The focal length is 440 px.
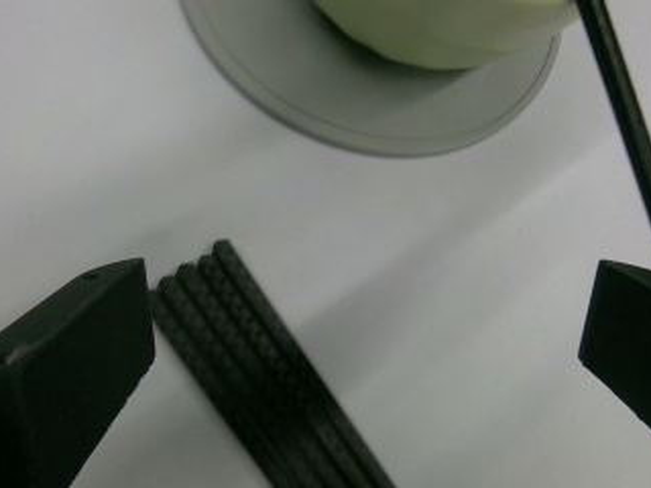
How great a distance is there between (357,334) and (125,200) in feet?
0.284

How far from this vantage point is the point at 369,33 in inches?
5.31

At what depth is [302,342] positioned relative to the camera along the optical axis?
0.143m

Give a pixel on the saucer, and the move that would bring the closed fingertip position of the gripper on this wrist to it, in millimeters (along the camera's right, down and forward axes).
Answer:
(375, 92), offset (8, -63, 48)

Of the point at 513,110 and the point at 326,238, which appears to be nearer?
the point at 326,238

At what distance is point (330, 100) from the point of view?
0.516 feet

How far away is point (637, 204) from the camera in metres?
0.180

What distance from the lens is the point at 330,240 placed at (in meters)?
0.151

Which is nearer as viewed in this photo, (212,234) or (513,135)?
(212,234)

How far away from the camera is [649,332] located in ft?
0.243

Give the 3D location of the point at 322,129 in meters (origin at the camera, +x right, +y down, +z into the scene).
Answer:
(-0.001, -0.040, 0.155)

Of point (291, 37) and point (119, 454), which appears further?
point (291, 37)

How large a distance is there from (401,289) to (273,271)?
4.5 cm

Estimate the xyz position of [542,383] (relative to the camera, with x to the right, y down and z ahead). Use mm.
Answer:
(77, 50, 156)

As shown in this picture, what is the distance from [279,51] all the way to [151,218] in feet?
0.242

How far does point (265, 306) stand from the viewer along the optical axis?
0.138 m

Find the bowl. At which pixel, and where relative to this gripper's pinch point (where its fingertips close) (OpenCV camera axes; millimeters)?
(446, 27), offset (22, -64, 2)

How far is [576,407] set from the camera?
0.514 ft

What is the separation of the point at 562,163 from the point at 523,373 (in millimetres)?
85
